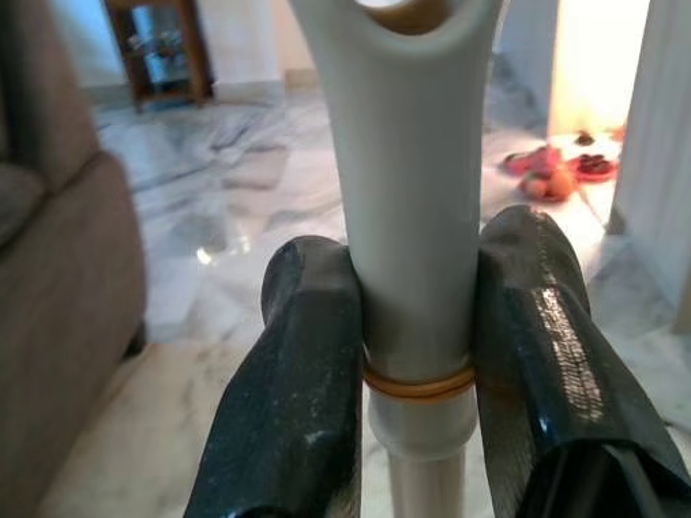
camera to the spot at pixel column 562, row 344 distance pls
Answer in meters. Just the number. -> 0.064
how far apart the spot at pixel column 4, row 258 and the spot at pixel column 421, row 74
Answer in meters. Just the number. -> 0.921
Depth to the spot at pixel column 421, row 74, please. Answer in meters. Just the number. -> 0.062
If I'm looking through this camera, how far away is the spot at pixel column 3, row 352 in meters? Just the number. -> 0.837
